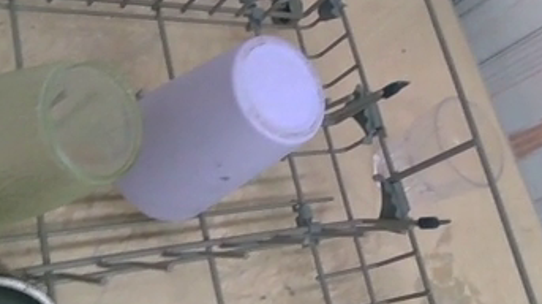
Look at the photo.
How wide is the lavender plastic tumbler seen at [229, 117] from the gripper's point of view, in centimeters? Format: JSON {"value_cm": 6.8}
